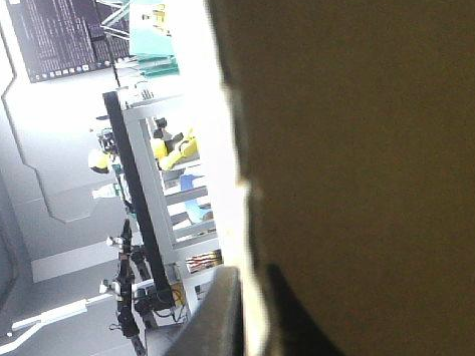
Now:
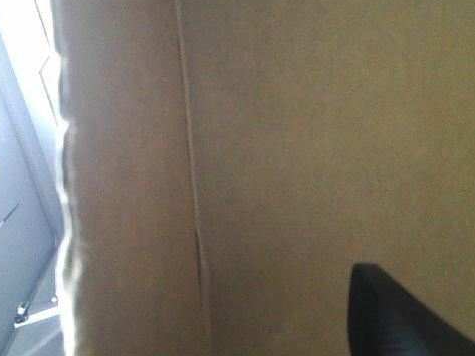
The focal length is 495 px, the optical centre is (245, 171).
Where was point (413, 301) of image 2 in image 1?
on the gripper
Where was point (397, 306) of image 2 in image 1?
on the gripper
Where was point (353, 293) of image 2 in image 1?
on the gripper
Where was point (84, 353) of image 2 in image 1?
on the gripper
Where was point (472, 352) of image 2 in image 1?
on the gripper
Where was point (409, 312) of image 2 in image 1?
on the gripper
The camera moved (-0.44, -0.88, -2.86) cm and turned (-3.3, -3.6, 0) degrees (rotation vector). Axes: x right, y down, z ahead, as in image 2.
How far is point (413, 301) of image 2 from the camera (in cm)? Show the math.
Match in image 1: it moves with the camera, so can't triangulate
Depth by eye ≈ 9.7 cm
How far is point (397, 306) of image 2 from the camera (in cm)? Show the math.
Match in image 1: it moves with the camera, so can't triangulate
Depth by eye ≈ 9.3 cm
